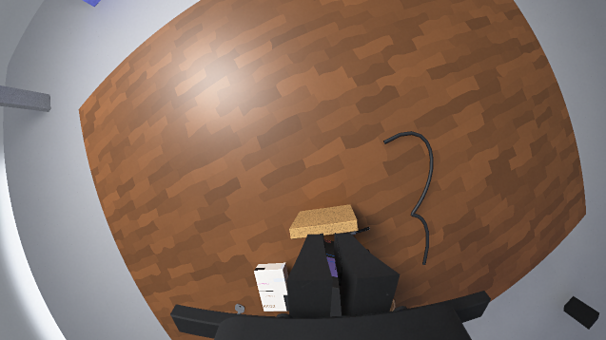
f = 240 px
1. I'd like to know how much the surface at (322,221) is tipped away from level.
around 88°
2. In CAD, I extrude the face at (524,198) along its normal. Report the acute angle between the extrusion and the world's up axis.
around 0°
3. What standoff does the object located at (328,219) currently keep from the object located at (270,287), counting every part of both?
around 0.080 meters
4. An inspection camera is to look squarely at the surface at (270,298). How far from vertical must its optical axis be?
around 0°
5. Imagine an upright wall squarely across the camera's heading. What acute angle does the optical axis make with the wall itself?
around 7°
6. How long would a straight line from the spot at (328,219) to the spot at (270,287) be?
around 0.166 meters
